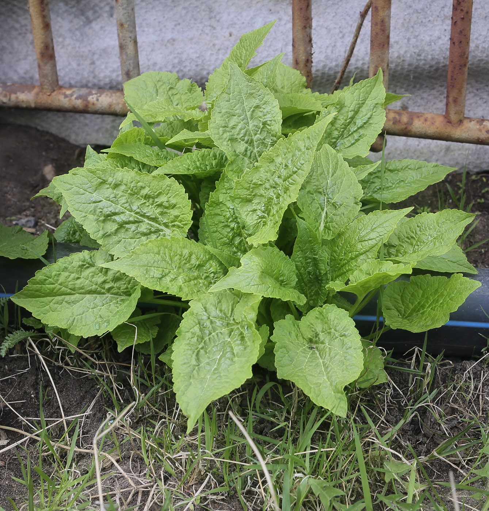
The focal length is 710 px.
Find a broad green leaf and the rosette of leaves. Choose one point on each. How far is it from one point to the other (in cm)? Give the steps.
Broad green leaf: at (125, 206), depth ≈ 75.5 cm
Rosette of leaves: at (252, 234), depth ≈ 74.8 cm
Difference across the image ≈ 13.9 cm
Depth difference = 75.5 − 74.8 = 0.7 cm
Distance = √(difference across the image² + depth difference²) = √(13.9² + 0.7²) = 13.9 cm
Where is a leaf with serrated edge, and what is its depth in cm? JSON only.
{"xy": [213, 351], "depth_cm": 67.5}
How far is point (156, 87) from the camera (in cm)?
89.4
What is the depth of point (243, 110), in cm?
76.4
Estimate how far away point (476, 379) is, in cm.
79.7
